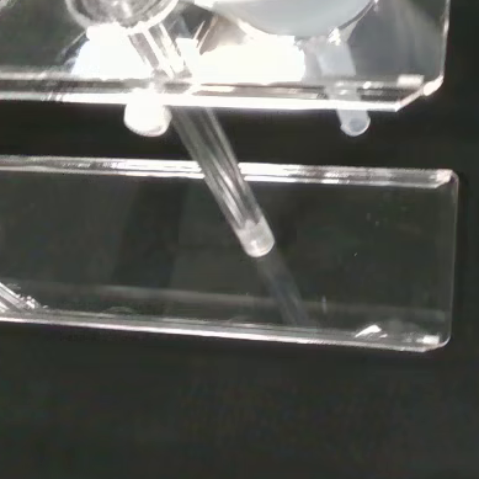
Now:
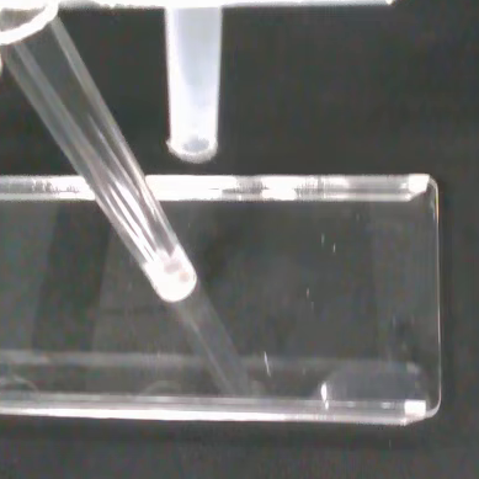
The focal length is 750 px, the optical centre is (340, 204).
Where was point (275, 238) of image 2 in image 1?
[332, 213]
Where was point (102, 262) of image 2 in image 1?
[205, 226]
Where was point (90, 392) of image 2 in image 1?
[197, 318]
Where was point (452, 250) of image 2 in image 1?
[466, 227]
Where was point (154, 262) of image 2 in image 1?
[244, 229]
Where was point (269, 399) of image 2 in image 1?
[324, 330]
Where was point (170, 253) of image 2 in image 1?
[256, 222]
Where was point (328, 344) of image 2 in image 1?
[369, 293]
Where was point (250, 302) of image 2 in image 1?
[313, 260]
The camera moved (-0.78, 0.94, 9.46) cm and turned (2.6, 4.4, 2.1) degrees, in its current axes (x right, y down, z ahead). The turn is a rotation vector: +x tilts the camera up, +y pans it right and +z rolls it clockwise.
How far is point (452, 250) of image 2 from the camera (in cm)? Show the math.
Match in image 1: (466, 227)
Lens distortion: small
Without the rotation = (466, 227) rotated by (-2.6, -4.4, -2.1) degrees = (409, 257)
Disparity in x = 409 - 452 = -43 px
Pixels from centre = 409 - 340 = 69 px
Depth = (focal length * move right - pixels from centre * move ahead) / disparity = (750 * (-0.78) - 69 * 9.46) / (-43) = (-585 - 652.74) / (-43) = -1237.74 / (-43) = 28.8 cm
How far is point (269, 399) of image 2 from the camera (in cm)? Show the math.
Match in image 1: (324, 330)
Lens distortion: small
Without the rotation = (324, 330) rotated by (-2.6, -4.4, -2.1) degrees = (271, 368)
Disparity in y = 368 - 399 = -31 px
Pixels from centre = 368 - 204 = 164 px
Depth = (focal length * move down - pixels from centre * move ahead) / disparity = (750 * 0.94 - 164 * 9.46) / (-31) = (705 - 1551.44) / (-31) = -846.44 / (-31) = 27.3 cm
